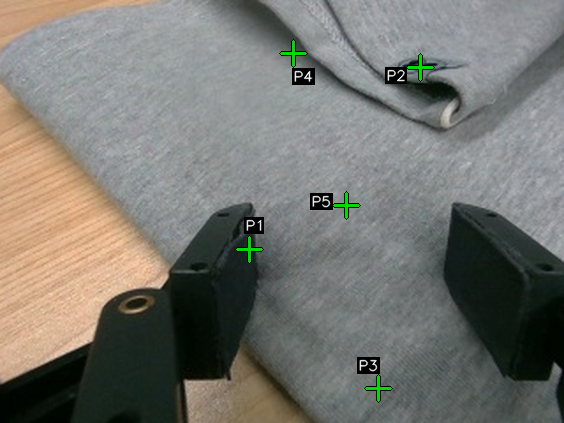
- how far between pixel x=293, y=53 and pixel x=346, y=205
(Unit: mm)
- Around 77 mm, point to point.
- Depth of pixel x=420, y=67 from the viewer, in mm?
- It's 122 mm away.
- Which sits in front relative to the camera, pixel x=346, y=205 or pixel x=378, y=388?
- Pixel x=378, y=388, by the look of it.
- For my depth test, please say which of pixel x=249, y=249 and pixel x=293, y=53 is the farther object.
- I'd go with pixel x=293, y=53.
